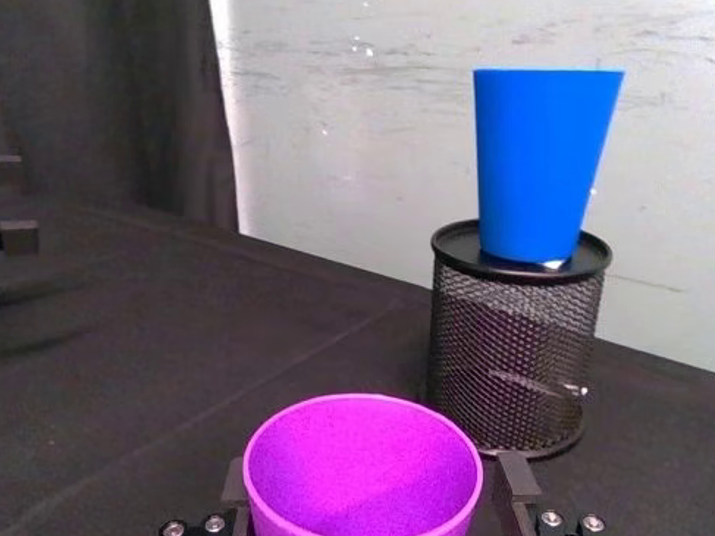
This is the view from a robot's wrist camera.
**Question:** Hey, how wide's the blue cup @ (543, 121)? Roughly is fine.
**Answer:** The span of the blue cup @ (543, 121) from edge to edge is 49 mm.

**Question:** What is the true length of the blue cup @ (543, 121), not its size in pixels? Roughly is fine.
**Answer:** At its longest, the blue cup @ (543, 121) measures roughly 83 mm.

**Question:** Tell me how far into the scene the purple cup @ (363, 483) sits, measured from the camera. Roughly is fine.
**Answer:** The estimated depth of the purple cup @ (363, 483) from the camera is 168 mm.

